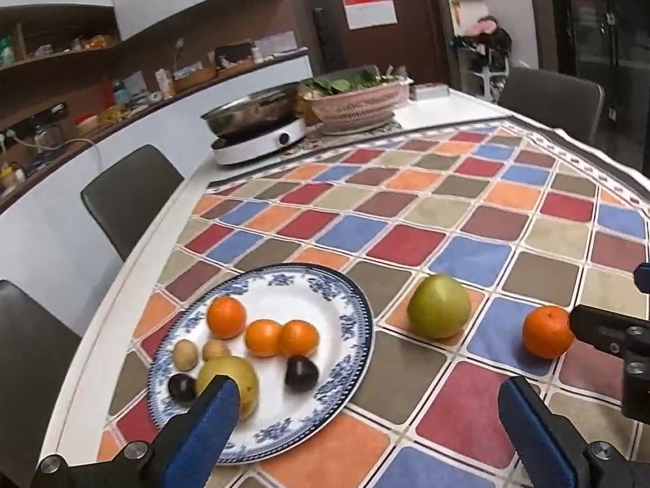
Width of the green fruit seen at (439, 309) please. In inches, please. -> approximately 1.7 inches
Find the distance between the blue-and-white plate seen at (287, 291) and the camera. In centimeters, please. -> approximately 33.8 centimeters
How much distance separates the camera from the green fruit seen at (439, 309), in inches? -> approximately 9.5 inches
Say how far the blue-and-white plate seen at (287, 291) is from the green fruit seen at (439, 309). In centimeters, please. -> approximately 16.4 centimeters
